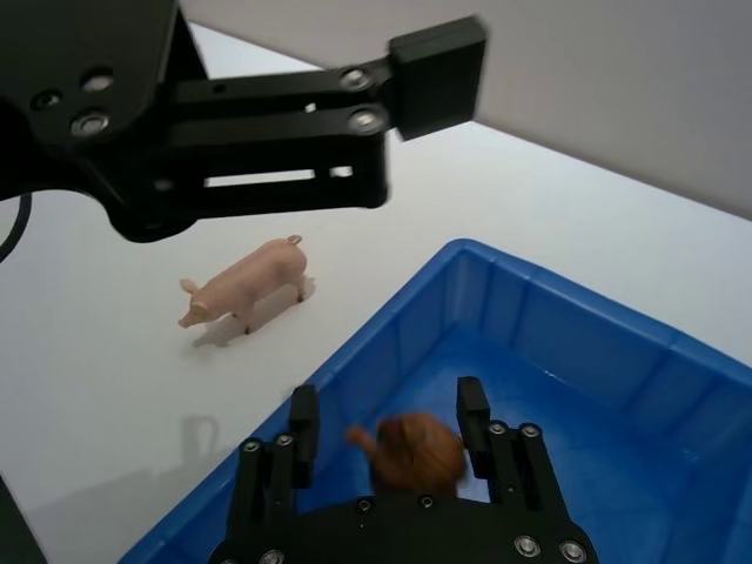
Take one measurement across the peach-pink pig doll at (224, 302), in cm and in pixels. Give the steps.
Actual size ≈ 9.2 cm
Opposite edges: (179, 323), (306, 265)
Size in pixels = √((306 - 179)² + (323 - 265)²) = 140 px
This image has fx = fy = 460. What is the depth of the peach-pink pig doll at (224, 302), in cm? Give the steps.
Distance from the camera = focal length · actual size / size in pixels = 460 · 9.2 / 140 = 30.2 cm
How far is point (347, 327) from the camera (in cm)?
33.1
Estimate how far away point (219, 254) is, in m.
0.386
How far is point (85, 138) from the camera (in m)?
0.070
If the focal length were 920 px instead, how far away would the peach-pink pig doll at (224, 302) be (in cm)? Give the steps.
Distance from the camera = focal length · actual size / size in pixels = 920 · 9.2 / 140 = 60.5 cm
